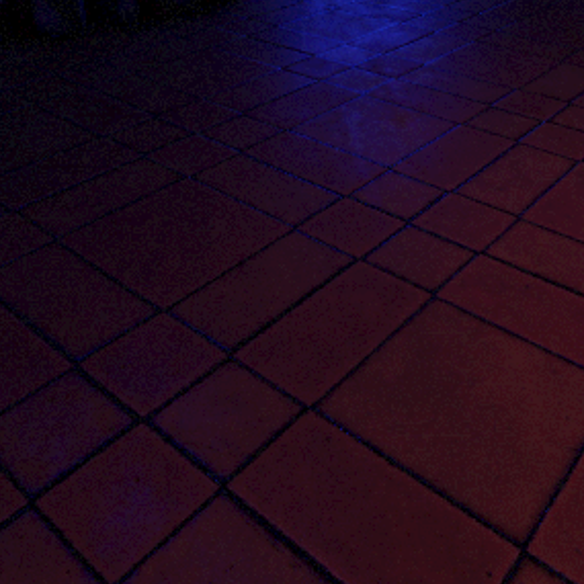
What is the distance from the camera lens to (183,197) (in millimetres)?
3830

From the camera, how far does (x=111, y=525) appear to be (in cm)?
224

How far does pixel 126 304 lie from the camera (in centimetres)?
310

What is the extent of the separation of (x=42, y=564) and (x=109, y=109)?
353cm

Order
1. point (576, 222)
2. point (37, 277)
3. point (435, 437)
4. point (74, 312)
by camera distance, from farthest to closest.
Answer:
1. point (576, 222)
2. point (37, 277)
3. point (74, 312)
4. point (435, 437)

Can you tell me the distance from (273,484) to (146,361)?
0.81 m

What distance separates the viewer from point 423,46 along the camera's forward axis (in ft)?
19.3

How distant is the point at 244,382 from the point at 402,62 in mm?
3903

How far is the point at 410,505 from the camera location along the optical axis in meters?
2.24

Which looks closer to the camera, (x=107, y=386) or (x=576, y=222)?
(x=107, y=386)

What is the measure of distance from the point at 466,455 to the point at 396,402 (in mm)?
333

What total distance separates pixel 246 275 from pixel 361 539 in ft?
4.75

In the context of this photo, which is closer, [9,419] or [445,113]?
[9,419]

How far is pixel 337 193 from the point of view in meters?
3.82

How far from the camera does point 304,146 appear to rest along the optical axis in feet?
14.1

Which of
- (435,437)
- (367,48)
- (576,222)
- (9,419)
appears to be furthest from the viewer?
(367,48)

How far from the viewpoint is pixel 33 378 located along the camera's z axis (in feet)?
9.05

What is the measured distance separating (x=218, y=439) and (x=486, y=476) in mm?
958

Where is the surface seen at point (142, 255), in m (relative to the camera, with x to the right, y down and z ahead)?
(-0.75, -0.21, 3.39)

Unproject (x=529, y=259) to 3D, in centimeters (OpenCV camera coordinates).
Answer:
(122, -18, 326)

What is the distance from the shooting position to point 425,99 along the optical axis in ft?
16.1

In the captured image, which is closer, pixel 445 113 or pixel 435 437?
pixel 435 437

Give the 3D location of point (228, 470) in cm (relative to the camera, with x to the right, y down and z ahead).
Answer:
(-21, 60, 238)
